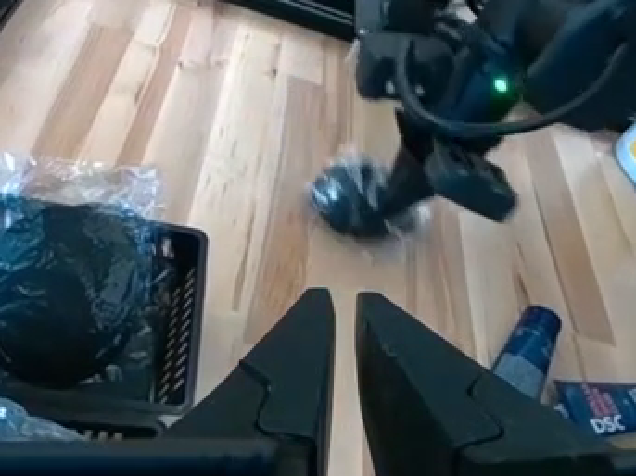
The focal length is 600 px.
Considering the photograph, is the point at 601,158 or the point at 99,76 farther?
the point at 601,158

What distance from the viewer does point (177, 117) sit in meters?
0.48

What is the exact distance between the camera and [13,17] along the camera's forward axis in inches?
19.25

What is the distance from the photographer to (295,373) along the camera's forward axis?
0.240 ft

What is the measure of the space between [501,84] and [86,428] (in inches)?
11.87

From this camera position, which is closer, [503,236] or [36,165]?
[36,165]

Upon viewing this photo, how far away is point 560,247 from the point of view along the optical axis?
55.1 centimetres

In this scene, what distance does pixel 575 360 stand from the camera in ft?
1.55

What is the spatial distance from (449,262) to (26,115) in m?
0.35

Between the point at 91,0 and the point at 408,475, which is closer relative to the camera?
the point at 408,475

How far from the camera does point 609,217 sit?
606 mm

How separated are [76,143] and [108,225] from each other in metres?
0.15

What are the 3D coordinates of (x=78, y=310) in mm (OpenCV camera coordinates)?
(-124, 37, 306)

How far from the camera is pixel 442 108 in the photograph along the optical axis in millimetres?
388

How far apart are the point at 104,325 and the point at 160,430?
0.222 feet

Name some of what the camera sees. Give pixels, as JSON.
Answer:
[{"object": "clear bag", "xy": [45, 286]}]

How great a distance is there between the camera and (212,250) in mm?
418

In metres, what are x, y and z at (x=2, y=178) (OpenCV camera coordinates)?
(-0.164, -0.031, 0.303)
